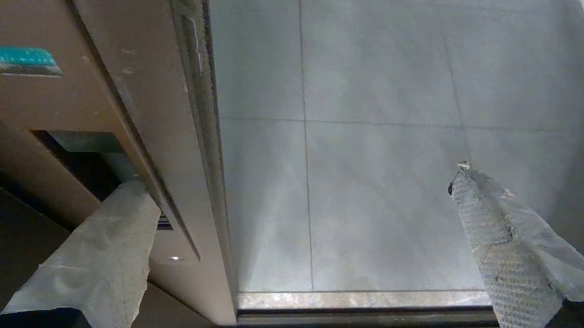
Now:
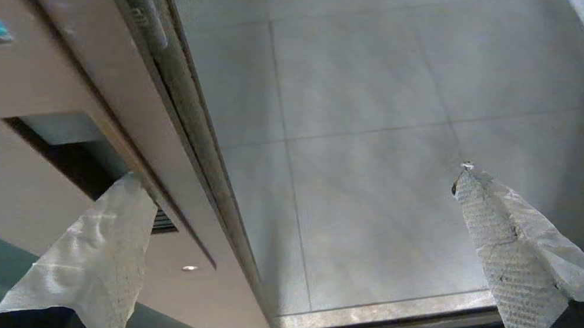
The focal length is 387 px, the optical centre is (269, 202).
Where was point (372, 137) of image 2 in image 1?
[388, 131]
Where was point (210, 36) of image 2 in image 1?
[237, 1]
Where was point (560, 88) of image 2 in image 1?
[568, 109]
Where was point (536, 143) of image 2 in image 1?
[539, 158]
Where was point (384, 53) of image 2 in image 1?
[409, 48]
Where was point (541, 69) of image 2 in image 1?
[553, 88]
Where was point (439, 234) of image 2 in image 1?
[439, 232]
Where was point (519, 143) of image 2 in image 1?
[523, 156]
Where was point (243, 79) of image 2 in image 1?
[267, 52]
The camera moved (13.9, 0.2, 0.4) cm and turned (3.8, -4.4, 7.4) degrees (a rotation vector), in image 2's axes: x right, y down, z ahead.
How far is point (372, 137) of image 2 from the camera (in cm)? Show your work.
Same point in image 1: (388, 131)
Lens distortion: small
Without the rotation = (388, 131) rotated by (-3.8, 4.4, -7.4) degrees = (411, 139)
Disparity in x = 411 - 372 = 39 px
Pixels from centre = 411 - 269 = 142 px
Depth = (focal length * move right - pixels from centre * move ahead) / disparity = (387 * 13.9 - 142 * 0.4) / 39 = (5379.3 - 56.8) / 39 = 5322.5 / 39 = 136.5 cm
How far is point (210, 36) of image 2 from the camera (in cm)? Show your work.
Same point in image 1: (237, 1)
Lens distortion: small
Without the rotation = (237, 1) rotated by (-3.8, 4.4, -7.4) degrees = (244, 37)
Disparity in x = 244 - 210 = 34 px
Pixels from centre = 244 - 269 = -25 px
Depth = (focal length * move right - pixels from centre * move ahead) / disparity = (387 * 13.9 - (-25) * 0.4) / 34 = (5379.3 - (-10)) / 34 = 5389.3 / 34 = 158.5 cm
